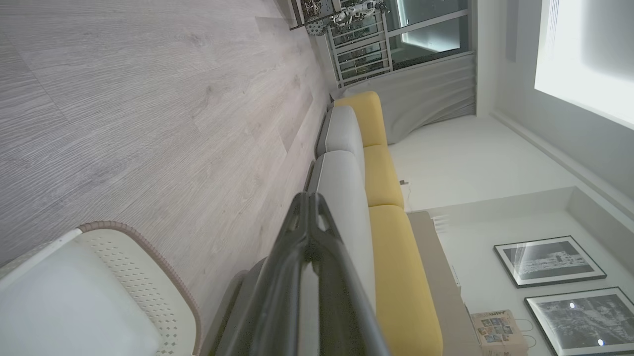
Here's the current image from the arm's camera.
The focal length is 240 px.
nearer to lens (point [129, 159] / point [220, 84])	point [129, 159]
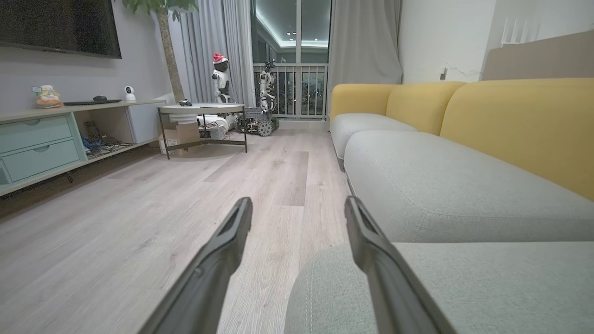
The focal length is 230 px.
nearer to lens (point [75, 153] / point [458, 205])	point [458, 205]
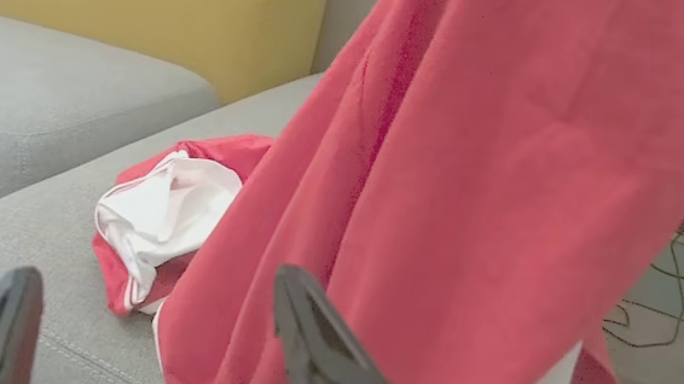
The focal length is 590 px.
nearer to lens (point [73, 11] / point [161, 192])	point [161, 192]
